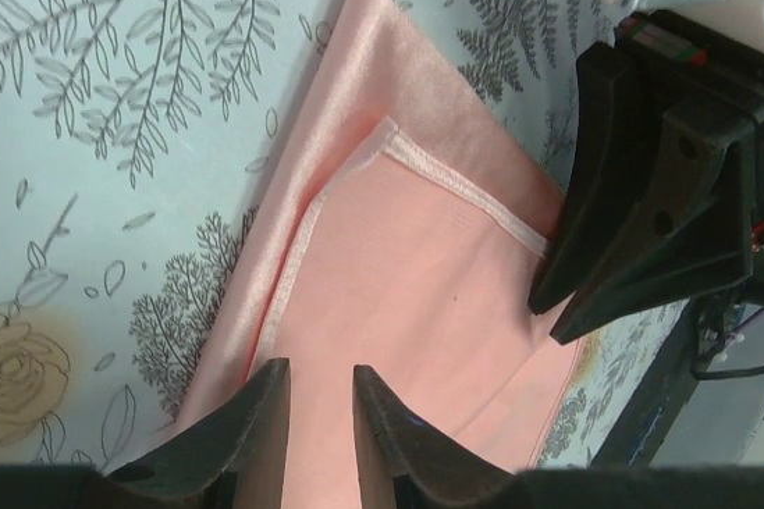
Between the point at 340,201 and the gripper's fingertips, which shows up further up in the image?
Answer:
the point at 340,201
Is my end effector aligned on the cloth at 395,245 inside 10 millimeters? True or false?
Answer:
false
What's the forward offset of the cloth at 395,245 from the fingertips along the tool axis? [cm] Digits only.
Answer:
5.7
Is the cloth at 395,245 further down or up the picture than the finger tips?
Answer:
up
